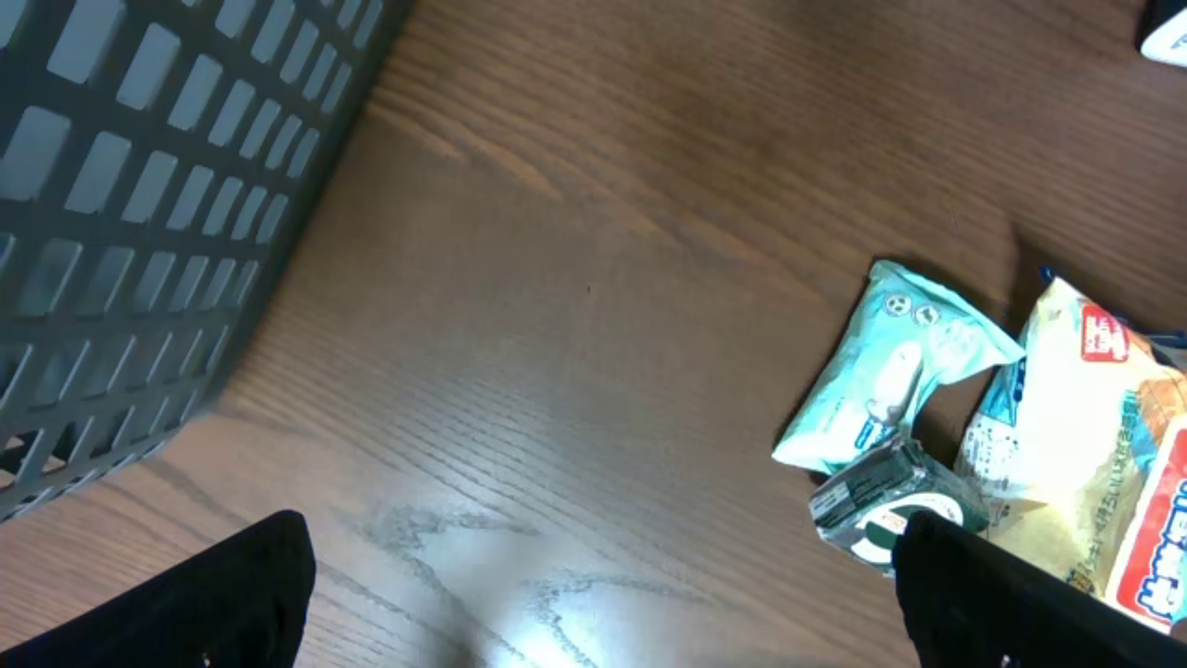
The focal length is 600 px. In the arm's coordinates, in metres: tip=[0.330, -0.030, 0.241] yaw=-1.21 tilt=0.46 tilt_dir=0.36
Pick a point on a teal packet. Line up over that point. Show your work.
Teal packet: pixel (920, 342)
Spot straight below the gripper: (595, 395)
Gap right in the picture ~ 0.168 m
Gap up in the picture ~ 0.033 m
Picture right, in the arm's axes = (cos(yaw), sin(yaw)) = (cos(-1.21), sin(-1.21)) = (0.353, -0.936)
Picture up, in the arm's axes = (-sin(yaw), cos(yaw)) = (0.936, 0.353)
Move = gap right * picture right + gap up * picture up = 0.168 * (0.353, -0.936) + 0.033 * (0.936, 0.353) = (0.090, -0.146) m
New position = tip + move = (0.330, -0.030) + (0.090, -0.146) = (0.420, -0.176) m
Distance to move = sqrt(0.090**2 + (-0.146)**2) = 0.172 m
Lined up to begin with (within 0.02 m)? 0.172 >= 0.02, so no
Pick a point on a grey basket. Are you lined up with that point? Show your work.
Grey basket: pixel (178, 101)
Spot straight below the gripper: (595, 395)
Gap right in the picture ~ -0.141 m
Gap up in the picture ~ 0.111 m
Picture right, in the arm's axes = (cos(yaw), sin(yaw)) = (cos(-1.21), sin(-1.21)) = (0.353, -0.936)
Picture up, in the arm's axes = (-sin(yaw), cos(yaw)) = (0.936, 0.353)
Move = gap right * picture right + gap up * picture up = -0.141 * (0.353, -0.936) + 0.111 * (0.936, 0.353) = (0.054, 0.171) m
New position = tip + move = (0.330, -0.030) + (0.054, 0.171) = (0.384, 0.141) m
Distance to move = sqrt(0.054**2 + 0.171**2) = 0.179 m
Lined up (within 0.02 m)? 0.179 >= 0.02, so no
